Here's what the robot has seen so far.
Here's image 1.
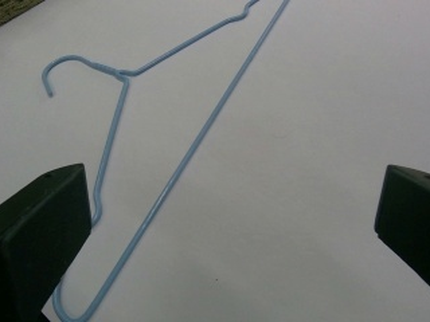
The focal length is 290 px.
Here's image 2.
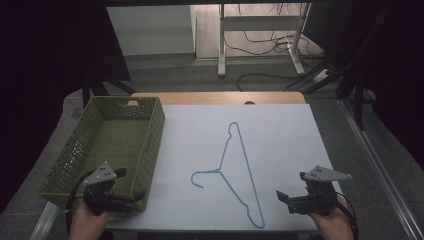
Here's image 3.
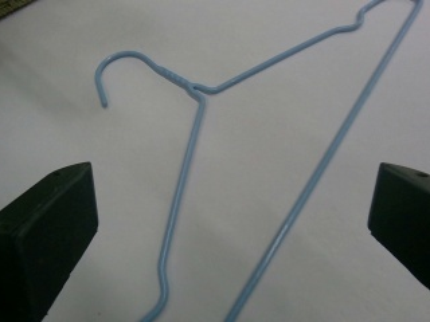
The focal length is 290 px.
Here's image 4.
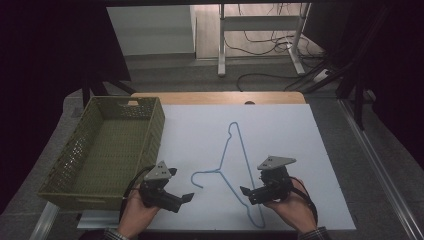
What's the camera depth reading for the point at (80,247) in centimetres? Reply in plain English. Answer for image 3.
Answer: 8.2 cm.
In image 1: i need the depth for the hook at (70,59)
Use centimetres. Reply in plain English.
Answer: 31.6 cm.
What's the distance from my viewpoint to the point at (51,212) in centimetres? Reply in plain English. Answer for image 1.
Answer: 7.0 cm, roughly.
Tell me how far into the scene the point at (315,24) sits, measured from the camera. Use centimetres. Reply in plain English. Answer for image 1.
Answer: Close to 31.9 cm.
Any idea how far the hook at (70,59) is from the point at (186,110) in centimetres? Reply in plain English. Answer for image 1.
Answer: My estimate is 15.9 cm.
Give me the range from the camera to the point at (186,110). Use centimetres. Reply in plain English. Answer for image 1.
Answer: About 26.4 cm.
